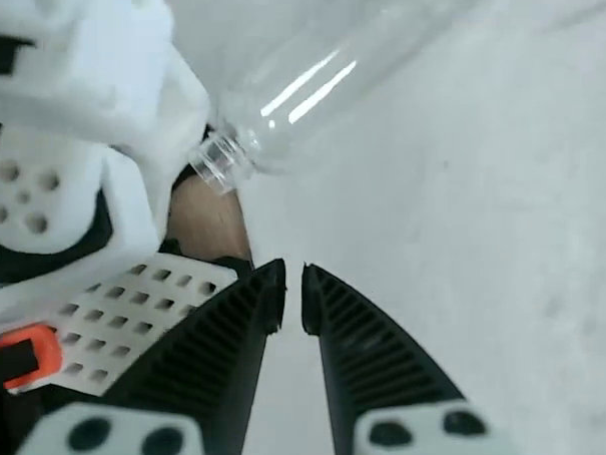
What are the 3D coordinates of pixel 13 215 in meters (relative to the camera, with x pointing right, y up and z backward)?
(-0.063, 0.002, -0.100)

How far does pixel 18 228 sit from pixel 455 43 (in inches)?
6.33

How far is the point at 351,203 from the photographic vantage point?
172 millimetres

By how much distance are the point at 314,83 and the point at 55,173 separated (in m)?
0.105

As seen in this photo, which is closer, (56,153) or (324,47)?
(56,153)

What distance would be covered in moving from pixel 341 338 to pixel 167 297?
0.231 feet

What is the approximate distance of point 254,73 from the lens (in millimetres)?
178

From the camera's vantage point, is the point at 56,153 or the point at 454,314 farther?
the point at 454,314

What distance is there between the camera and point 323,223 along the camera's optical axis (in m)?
0.171

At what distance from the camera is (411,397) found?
85 millimetres

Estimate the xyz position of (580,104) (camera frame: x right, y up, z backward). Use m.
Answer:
(0.107, 0.047, -0.172)

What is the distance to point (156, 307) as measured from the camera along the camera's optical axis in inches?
5.95

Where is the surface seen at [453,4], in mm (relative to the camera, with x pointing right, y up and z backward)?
(60, 88, -179)

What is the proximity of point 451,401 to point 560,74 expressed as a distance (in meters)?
0.147

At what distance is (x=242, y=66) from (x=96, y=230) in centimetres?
9.7

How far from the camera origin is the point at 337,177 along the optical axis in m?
0.173

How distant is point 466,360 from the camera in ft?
0.537

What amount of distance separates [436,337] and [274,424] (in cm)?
6.7

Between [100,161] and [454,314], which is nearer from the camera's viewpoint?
[100,161]

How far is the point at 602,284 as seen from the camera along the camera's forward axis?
0.164m

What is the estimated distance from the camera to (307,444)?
164 millimetres
